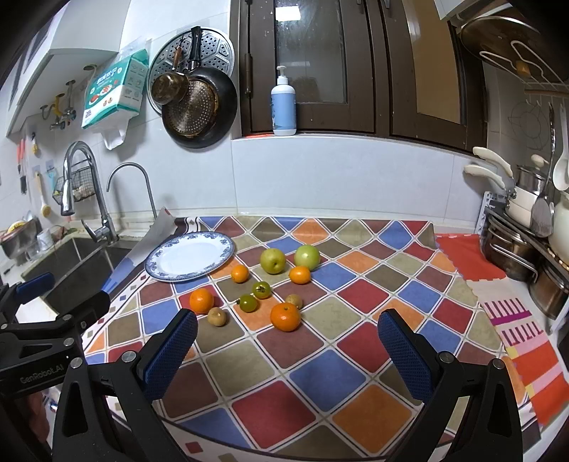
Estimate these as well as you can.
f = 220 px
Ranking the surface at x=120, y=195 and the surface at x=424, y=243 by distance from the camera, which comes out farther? The surface at x=120, y=195
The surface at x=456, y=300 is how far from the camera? 0.310 m
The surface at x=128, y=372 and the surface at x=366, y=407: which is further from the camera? The surface at x=366, y=407
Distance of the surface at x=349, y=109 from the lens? 0.483 m
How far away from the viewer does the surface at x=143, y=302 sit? 0.335 m
